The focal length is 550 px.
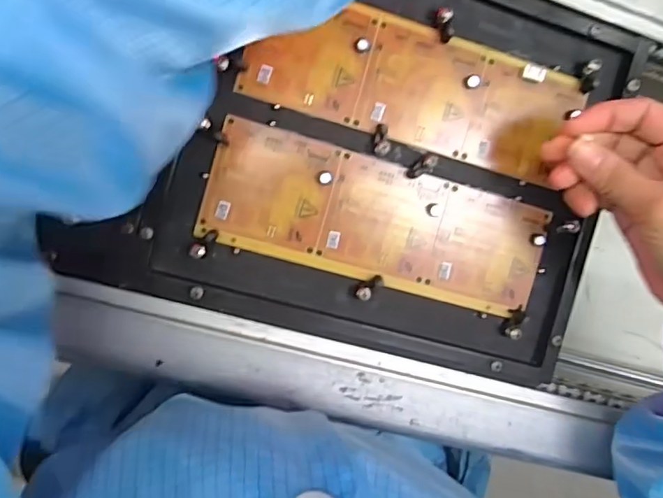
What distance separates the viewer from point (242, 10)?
0.194 m

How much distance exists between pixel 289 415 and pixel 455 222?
0.154 meters

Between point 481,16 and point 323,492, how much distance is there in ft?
0.916

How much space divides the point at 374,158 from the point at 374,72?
0.052m

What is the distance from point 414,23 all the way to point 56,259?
0.246m

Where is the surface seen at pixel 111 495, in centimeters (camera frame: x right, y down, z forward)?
(-8.2, 9.2, 21.9)

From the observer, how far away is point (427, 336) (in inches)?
13.85

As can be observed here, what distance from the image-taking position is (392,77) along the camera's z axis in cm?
33.1

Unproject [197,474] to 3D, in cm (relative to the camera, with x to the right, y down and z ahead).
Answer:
(-5.1, 8.7, 22.4)

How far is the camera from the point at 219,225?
33.2cm

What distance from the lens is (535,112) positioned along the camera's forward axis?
33.6 centimetres

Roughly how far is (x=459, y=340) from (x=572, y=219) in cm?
10.6

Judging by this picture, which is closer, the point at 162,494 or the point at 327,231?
the point at 162,494

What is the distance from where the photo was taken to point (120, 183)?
7.50 inches

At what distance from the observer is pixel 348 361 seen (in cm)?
34.5

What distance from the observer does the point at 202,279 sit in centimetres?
33.5

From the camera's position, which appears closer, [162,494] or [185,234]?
[162,494]

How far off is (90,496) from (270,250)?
0.526ft

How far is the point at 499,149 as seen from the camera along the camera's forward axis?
343mm

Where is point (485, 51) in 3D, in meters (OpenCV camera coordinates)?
(0.096, -0.123, 0.332)
